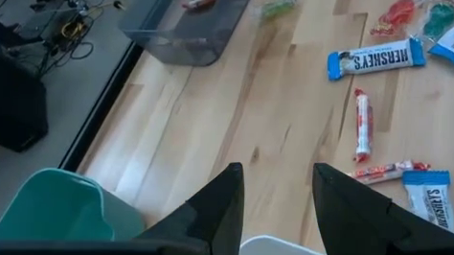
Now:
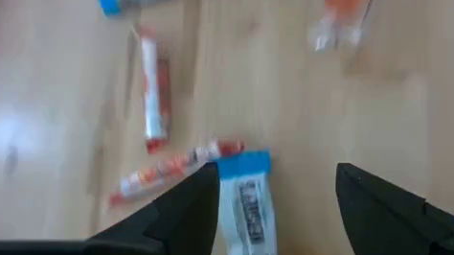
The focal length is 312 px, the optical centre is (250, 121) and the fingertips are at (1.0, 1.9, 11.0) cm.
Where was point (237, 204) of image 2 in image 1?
[426, 200]
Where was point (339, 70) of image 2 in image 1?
out of view
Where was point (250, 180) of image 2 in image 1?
[435, 188]
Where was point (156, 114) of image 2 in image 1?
[366, 139]
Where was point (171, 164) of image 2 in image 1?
[376, 170]
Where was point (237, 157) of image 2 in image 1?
[425, 171]
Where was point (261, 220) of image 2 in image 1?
[445, 214]
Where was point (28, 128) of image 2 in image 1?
[268, 140]
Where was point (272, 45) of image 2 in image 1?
[452, 106]
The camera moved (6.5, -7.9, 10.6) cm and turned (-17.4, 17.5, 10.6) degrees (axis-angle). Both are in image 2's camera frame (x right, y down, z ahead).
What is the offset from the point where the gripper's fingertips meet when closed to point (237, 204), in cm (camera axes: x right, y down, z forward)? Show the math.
Match in image 1: (426, 200)
Lens distortion: small
Without the rotation = (426, 200) rotated by (17.4, -17.5, -10.6) degrees = (316, 79)
Disparity in y = 79 - 204 = -125 px
Pixels from centre = 79 - 121 = -42 px
Depth = (focal length × move down - pixels from centre × move ahead) / disparity = (312 × (-7.9) - (-42) × 10.6) / (-125) = (-2464.8 - (-445.2)) / (-125) = -2019.6 / (-125) = 16.2 cm
Right of the camera = (x - centre x) × depth / focal length = (237 - 250) × 16.2 / 312 = -0.7 cm
Down from the camera = (y - centre y) × depth / focal length = (204 - 121) × 16.2 / 312 = 4.3 cm
Offset = (right, down, depth) - fingertips = (-0.7, 4.3, 16.2) - (1.0, 1.9, 11.0) = (-1.7, 2.4, 5.2) cm
Would closing now pinch that exact spot? no
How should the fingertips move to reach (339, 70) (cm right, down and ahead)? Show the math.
Match in image 1: out of view, so can't triangulate
Depth ≈ 17.5 cm
Right of the camera = (x - centre x) × depth / focal length = (339 - 250) × 17.5 / 312 = 5.0 cm
Down from the camera = (y - centre y) × depth / focal length = (70 - 121) × 17.5 / 312 = -2.9 cm
Offset = (right, down, depth) - fingertips = (5.0, -2.9, 17.5) - (1.0, 1.9, 11.0) = (4.0, -4.8, 6.5) cm
Would closing now pinch that exact spot? no
